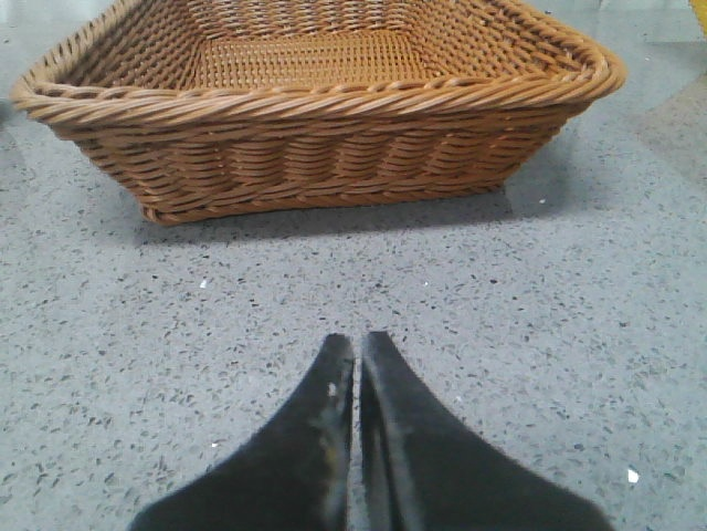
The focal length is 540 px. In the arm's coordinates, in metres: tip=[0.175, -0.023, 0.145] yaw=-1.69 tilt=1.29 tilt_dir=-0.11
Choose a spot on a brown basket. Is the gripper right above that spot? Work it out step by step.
Brown basket: at (322, 105)
Going straight down, the gripper lands at: (347, 500)
Offset right in the image ≈ -0.011 m
Offset up in the image ≈ 0.109 m
Image right, in the arm's axes = (cos(yaw), sin(yaw)) = (cos(-1.69), sin(-1.69)) = (-0.119, -0.993)
Image up, in the arm's axes = (-sin(yaw), cos(yaw)) = (0.993, -0.119)
Move = offset right × image right + offset up × image up = -0.011 × (-0.119, -0.993) + 0.109 × (0.993, -0.119) = (0.110, -0.002) m
Goal = tip + move = (0.175, -0.023) + (0.110, -0.002) = (0.285, -0.025) m
Distance to move = √(0.110² + (-0.002)²) = 0.110 m
Lined up (within 0.02 m)? 0.110 ≥ 0.02, so no
